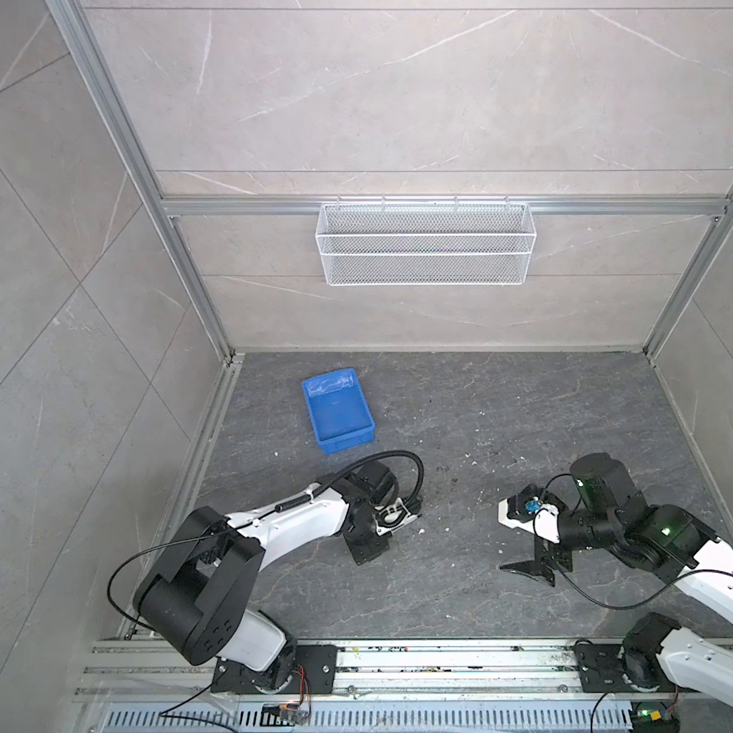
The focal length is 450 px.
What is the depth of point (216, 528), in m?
0.49
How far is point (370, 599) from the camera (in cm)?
82.8
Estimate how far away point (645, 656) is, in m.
0.65
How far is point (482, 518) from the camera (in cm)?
92.5
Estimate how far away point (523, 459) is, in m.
1.02
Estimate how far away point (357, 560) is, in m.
0.78
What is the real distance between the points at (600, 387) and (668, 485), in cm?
29.2
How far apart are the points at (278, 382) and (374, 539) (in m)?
0.55
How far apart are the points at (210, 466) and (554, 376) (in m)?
0.87
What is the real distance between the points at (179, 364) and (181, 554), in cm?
69.4
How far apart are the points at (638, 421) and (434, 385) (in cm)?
51.1
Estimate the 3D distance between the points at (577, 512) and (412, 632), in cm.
38.0
